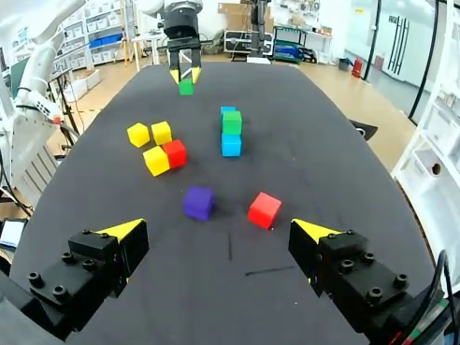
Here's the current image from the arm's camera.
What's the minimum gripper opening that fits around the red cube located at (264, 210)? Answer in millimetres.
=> around 33 mm
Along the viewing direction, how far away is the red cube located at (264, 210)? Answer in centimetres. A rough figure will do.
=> around 22 cm
